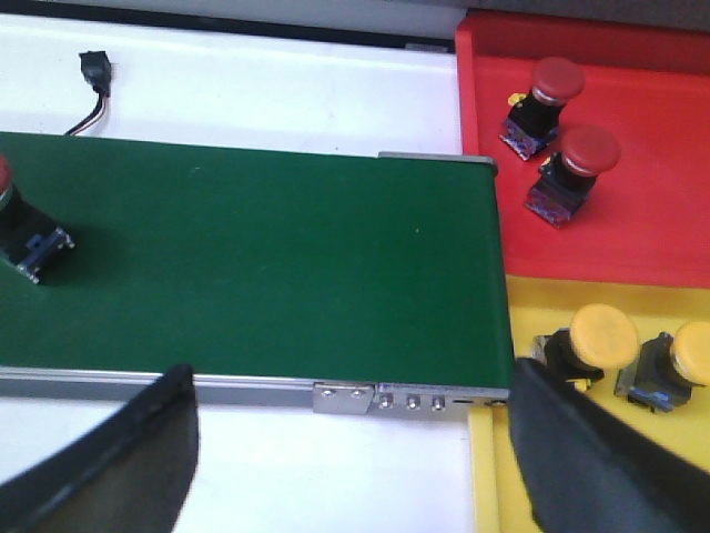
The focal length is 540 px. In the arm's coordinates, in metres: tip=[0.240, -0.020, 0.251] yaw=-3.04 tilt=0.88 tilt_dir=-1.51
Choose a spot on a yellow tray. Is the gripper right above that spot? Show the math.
Yellow tray: at (544, 304)
Where the gripper would land: (346, 508)
Error right in the image ≈ 0.139 m
Error up in the image ≈ 0.127 m
Image right, in the arm's axes = (cos(yaw), sin(yaw)) = (cos(-3.04), sin(-3.04)) = (-0.995, -0.101)
Image up, in the arm's axes = (-sin(yaw), cos(yaw)) = (0.101, -0.995)
Move = error right × image right + error up × image up = 0.139 × (-0.995, -0.101) + 0.127 × (0.101, -0.995) = (-0.125, -0.140) m
Goal = tip + move = (0.240, -0.020) + (-0.125, -0.140) = (0.115, -0.160) m
Length of the move = √((-0.125)² + (-0.140)²) = 0.188 m
Lined up (within 0.02 m)? 0.188 ≥ 0.02, so no
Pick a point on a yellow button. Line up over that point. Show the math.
Yellow button: at (602, 333)
Where the gripper would land: (346, 508)
Error right in the image ≈ 0.140 m
Error up in the image ≈ 0.079 m
Image right, in the arm's axes = (cos(yaw), sin(yaw)) = (cos(-3.04), sin(-3.04)) = (-0.995, -0.101)
Image up, in the arm's axes = (-sin(yaw), cos(yaw)) = (0.101, -0.995)
Move = error right × image right + error up × image up = 0.140 × (-0.995, -0.101) + 0.079 × (0.101, -0.995) = (-0.131, -0.093) m
Goal = tip + move = (0.240, -0.020) + (-0.131, -0.093) = (0.109, -0.113) m
Length of the move = √((-0.131)² + (-0.093)²) = 0.161 m
Lined up before moving (within 0.02 m)? 0.161 ≥ 0.02, so no
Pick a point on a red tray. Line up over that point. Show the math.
Red tray: at (641, 227)
Where the gripper would land: (346, 508)
Error right in the image ≈ 0.227 m
Error up in the image ≈ 0.192 m
Image right, in the arm's axes = (cos(yaw), sin(yaw)) = (cos(-3.04), sin(-3.04)) = (-0.995, -0.101)
Image up, in the arm's axes = (-sin(yaw), cos(yaw)) = (0.101, -0.995)
Move = error right × image right + error up × image up = 0.227 × (-0.995, -0.101) + 0.192 × (0.101, -0.995) = (-0.206, -0.214) m
Goal = tip + move = (0.240, -0.020) + (-0.206, -0.214) = (0.034, -0.234) m
Length of the move = √((-0.206)² + (-0.214)²) = 0.297 m
Lined up before moving (within 0.02 m)? 0.297 ≥ 0.02, so no
